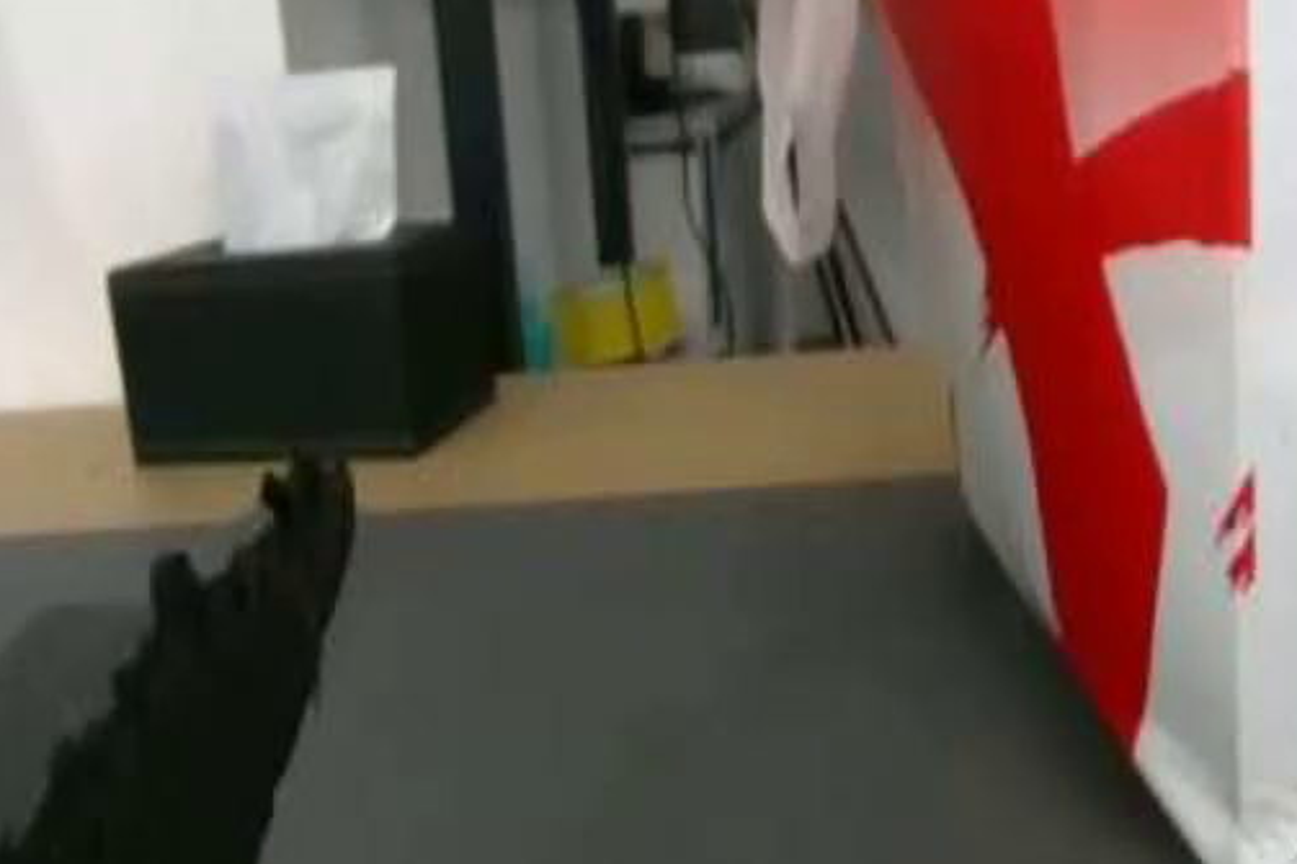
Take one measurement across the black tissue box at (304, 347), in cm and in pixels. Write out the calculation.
Actual span ≈ 22.9 cm
Opposite edges: (119, 362), (492, 332)
Apparent span = √((492 - 119)² + (362 - 332)²) = 374 px
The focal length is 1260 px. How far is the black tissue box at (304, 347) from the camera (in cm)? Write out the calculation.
Distance = focal length × actual span / apparent span = 1260 × 22.9 / 374 = 77.1 cm
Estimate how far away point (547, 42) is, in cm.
135.9
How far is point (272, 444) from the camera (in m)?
0.78
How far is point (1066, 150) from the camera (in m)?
0.33
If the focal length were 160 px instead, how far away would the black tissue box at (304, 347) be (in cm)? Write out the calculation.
Distance = focal length × actual span / apparent span = 160 × 22.9 / 374 = 9.8 cm
